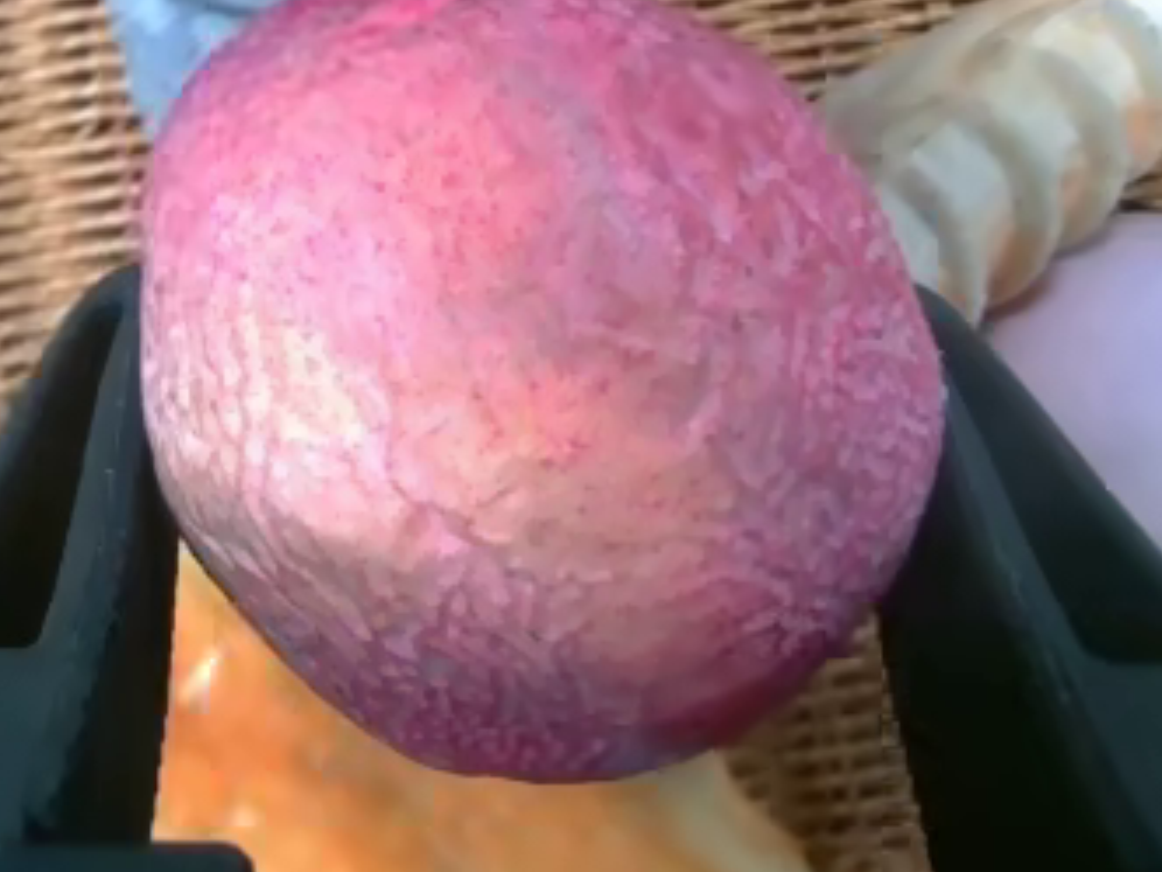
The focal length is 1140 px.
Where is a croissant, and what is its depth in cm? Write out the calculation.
Location: (1006, 120)
Opposite edges: (986, 0), (1109, 212)
Apparent size = √((1109 − 986)² + (212 − 0)²) = 245 px
Physical size ≈ 4.0 cm
Distance from the camera = focal length × physical size ÷ apparent size = 1140 × 4.0 ÷ 245 = 18.6 cm
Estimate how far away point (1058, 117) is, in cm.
17.5
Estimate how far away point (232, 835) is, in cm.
15.4
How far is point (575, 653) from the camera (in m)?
0.083
